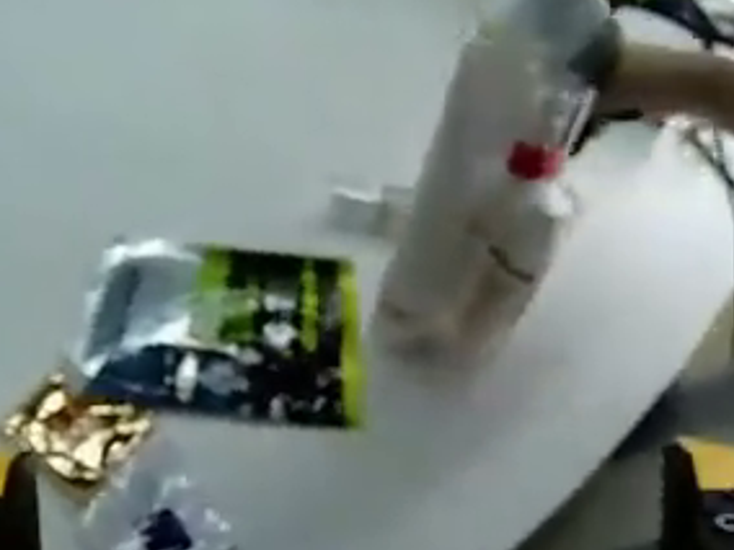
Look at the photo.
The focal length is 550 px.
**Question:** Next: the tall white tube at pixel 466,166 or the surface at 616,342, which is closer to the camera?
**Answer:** Going with the tall white tube at pixel 466,166.

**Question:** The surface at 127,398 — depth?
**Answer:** Somewhere near 25.8 centimetres.

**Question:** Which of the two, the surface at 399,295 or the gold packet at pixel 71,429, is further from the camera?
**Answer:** The surface at 399,295 is the more distant one.

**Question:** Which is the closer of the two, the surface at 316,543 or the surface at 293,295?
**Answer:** The surface at 316,543 is closer.

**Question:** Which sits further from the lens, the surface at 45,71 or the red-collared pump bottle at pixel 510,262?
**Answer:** It's the surface at 45,71.

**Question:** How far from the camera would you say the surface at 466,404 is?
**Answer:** About 30.6 centimetres from the camera.

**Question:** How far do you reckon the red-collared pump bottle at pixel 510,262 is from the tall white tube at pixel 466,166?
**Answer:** Close to 6.5 centimetres.

